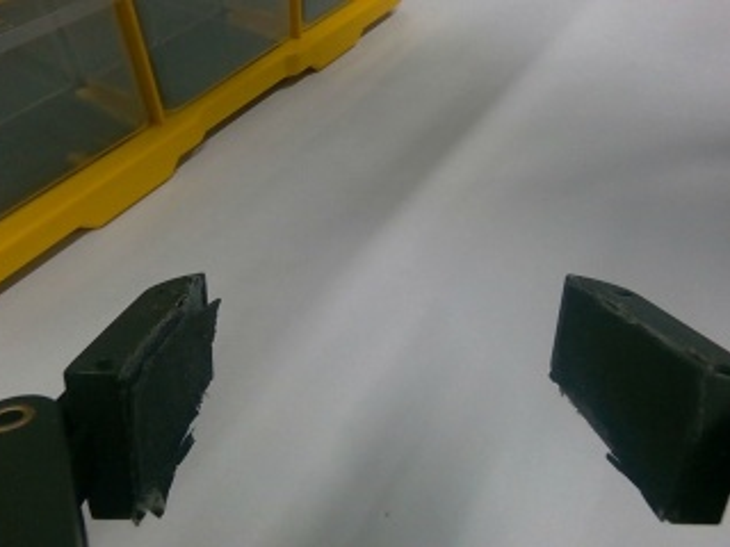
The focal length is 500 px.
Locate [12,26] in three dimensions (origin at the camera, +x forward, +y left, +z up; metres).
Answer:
(0.171, 0.128, 0.090)

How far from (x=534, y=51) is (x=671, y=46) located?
0.376ft

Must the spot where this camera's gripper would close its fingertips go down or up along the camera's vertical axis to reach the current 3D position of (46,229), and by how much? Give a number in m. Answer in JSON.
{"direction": "up", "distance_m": 0.027}

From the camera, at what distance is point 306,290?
0.745 feet

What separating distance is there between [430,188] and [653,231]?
0.389 feet

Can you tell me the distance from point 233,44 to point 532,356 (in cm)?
23.2

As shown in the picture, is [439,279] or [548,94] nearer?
[439,279]

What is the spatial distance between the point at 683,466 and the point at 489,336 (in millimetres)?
145

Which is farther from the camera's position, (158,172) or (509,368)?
(158,172)

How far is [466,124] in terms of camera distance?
1.049 ft

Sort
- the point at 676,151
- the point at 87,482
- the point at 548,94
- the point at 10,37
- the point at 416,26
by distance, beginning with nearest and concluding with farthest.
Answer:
the point at 87,482, the point at 10,37, the point at 676,151, the point at 548,94, the point at 416,26

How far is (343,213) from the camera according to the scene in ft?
0.855

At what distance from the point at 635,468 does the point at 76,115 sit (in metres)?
0.243

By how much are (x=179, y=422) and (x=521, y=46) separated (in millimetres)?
403

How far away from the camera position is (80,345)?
20.1cm

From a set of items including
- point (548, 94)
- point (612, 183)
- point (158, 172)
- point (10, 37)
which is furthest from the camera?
point (548, 94)

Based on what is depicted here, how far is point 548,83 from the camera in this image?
0.358 m

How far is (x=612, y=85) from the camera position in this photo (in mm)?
361

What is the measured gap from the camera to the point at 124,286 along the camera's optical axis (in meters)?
0.222

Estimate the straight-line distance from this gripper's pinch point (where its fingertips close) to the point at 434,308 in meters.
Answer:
0.116

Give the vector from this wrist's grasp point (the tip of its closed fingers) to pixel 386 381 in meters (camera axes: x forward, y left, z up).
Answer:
(0.088, -0.004, -0.037)

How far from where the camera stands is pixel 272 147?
294 millimetres

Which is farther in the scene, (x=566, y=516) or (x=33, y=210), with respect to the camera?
(x=33, y=210)

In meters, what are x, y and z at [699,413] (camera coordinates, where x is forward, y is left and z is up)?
(0.070, -0.046, -0.019)

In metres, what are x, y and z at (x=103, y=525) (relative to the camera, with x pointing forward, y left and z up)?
(0.159, 0.087, -0.084)

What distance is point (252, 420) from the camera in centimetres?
18.6

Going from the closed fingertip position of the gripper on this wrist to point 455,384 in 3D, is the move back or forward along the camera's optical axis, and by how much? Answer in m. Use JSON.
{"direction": "forward", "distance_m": 0.089}
